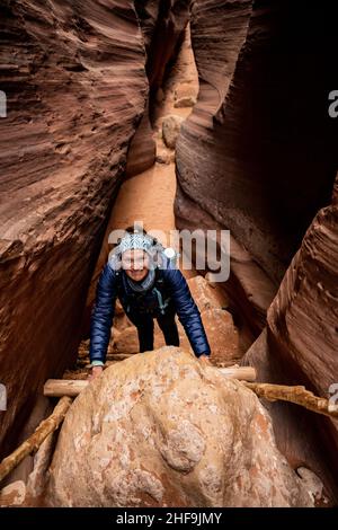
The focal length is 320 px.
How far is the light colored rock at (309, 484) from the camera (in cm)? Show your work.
Opposite edges: (299, 466), (320, 498)
Physical span ≈ 26.9 cm
Apparent span = √((320 − 299)² + (498 − 466)²) = 38 px
Depth = focal length × physical span / apparent span = 320 × 26.9 / 38 = 226.5 cm
